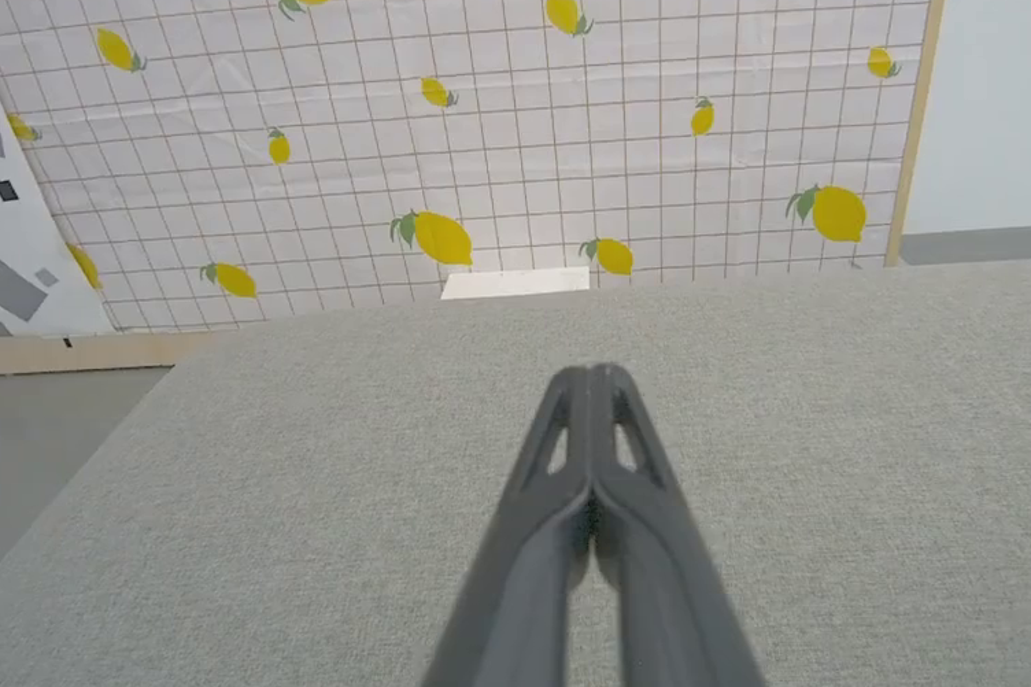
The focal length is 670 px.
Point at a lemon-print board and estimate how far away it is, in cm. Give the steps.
Position in the image: (355, 93)
Edges: (12, 116), (925, 34)
Span in the image = √((925 − 12)² + (116 − 34)²) = 917 px
True span ≈ 125.4 cm
Depth = focal length × true span ÷ span in the image = 670 × 125.4 ÷ 917 = 91.6 cm
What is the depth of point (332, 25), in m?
0.86
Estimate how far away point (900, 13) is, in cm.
84.3
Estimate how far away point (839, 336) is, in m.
0.42
